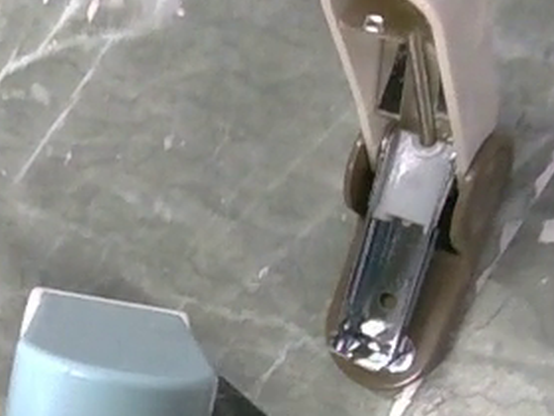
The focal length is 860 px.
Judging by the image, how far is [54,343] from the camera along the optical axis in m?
0.122

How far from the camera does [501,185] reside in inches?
7.86

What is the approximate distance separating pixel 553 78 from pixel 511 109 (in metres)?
0.010

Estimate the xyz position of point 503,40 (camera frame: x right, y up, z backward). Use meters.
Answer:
(0.048, 0.036, -0.205)

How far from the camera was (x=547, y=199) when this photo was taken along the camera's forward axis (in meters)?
0.202

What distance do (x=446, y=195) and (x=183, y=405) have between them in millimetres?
90

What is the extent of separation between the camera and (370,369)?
20.6 centimetres

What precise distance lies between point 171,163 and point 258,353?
0.059 metres

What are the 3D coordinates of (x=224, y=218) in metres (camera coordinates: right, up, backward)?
(-0.015, -0.003, -0.240)

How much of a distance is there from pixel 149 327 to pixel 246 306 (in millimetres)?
103

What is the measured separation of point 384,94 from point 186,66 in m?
0.083

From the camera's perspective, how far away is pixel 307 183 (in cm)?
22.8

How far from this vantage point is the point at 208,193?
0.242 meters

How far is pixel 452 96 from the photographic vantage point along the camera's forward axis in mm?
163

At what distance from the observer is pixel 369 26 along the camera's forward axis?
0.152m

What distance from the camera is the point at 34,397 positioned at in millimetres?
118

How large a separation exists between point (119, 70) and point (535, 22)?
113mm

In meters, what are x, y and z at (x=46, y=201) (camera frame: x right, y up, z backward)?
(-0.075, 0.003, -0.271)
